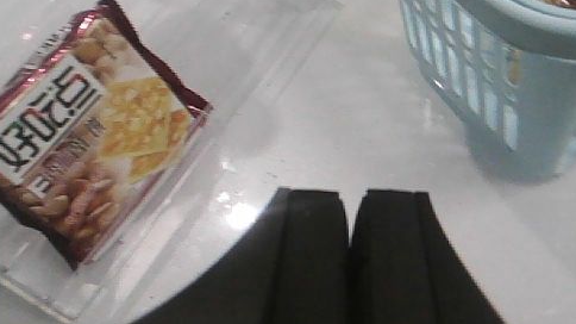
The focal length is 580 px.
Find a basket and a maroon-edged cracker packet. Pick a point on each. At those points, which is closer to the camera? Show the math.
Basket: pixel (544, 81), depth ≈ 30.8 cm
Maroon-edged cracker packet: pixel (86, 129), depth ≈ 38.0 cm
Depths: 30.8 < 38.0
Closer: basket
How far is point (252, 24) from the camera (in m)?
0.546
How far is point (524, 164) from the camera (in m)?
0.400
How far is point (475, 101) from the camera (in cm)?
41.1
